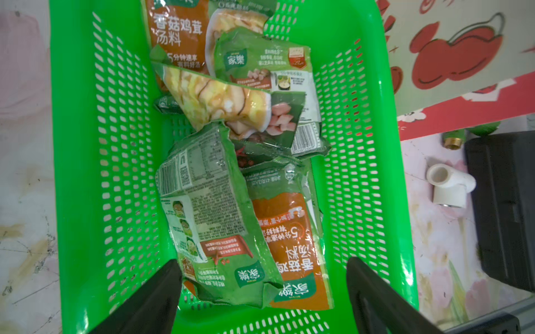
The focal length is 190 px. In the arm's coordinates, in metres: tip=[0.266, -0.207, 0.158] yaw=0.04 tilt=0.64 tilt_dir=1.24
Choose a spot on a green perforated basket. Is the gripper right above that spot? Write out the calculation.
Green perforated basket: pixel (75, 144)
Where the gripper would land: (247, 241)
Error right in the image ≈ -0.111 m
Error up in the image ≈ 0.064 m
Image right, in the arm's axes = (cos(yaw), sin(yaw)) = (cos(0.04), sin(0.04)) = (0.999, 0.040)
Image up, in the arm's axes = (-sin(yaw), cos(yaw)) = (-0.040, 0.999)
Move = error right · image right + error up · image up = -0.111 · (0.999, 0.040) + 0.064 · (-0.040, 0.999) = (-0.113, 0.059) m
New position = tip + move = (0.266, -0.207) + (-0.113, 0.059) = (0.153, -0.148) m
Distance to move = √((-0.113)² + 0.059²) = 0.127 m
Lined up (within 0.02 m)? 0.127 ≥ 0.02, so no
